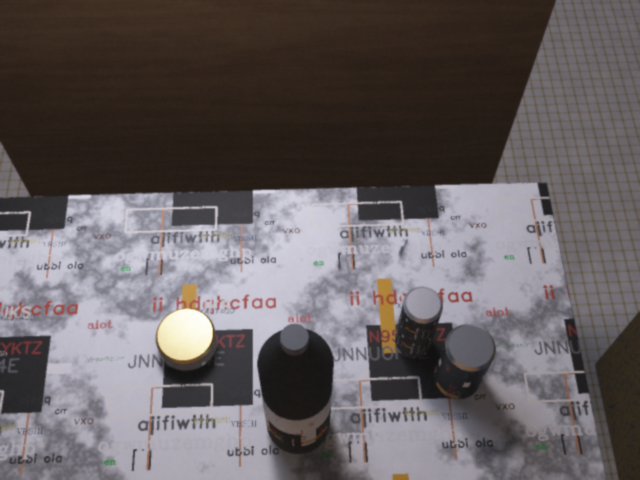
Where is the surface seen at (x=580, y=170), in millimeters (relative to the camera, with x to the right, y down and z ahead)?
(762, -203, 2447)

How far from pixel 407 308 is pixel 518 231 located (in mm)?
307

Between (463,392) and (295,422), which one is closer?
(295,422)

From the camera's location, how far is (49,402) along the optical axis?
1.172 metres

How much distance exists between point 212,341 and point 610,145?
5.614 ft

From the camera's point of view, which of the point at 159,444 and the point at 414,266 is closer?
the point at 159,444

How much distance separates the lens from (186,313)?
1201mm

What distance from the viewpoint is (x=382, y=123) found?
1.580 metres

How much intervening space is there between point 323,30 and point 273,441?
25.75 inches

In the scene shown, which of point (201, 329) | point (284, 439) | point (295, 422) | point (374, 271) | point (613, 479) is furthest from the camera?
point (613, 479)

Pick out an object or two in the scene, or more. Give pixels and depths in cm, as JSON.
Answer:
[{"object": "can", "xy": [186, 339], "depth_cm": 118.2}]

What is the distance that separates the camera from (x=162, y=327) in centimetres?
119.1

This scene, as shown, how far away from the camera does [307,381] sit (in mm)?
925

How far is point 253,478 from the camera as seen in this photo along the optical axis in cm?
112.4

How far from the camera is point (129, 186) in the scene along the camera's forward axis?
68.35 inches

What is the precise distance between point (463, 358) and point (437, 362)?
0.311ft

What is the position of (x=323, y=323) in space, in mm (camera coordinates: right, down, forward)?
(5, 123, 1234)

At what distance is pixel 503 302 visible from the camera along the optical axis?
49.33 inches
